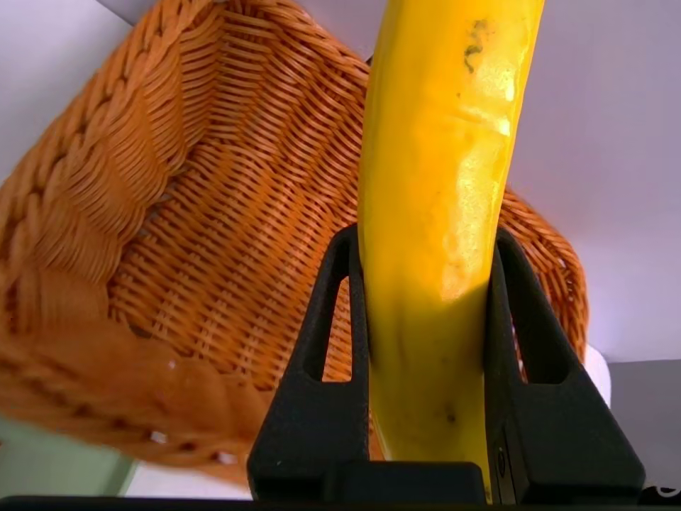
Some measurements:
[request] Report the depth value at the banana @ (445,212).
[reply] 8.8 cm.
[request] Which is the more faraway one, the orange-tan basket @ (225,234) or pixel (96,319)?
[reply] The orange-tan basket @ (225,234).
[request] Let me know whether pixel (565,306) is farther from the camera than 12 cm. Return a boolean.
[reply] True
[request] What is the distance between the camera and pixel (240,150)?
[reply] 27.0 cm.
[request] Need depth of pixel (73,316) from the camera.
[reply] 18.1 cm.
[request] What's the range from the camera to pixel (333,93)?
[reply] 23.6 cm.
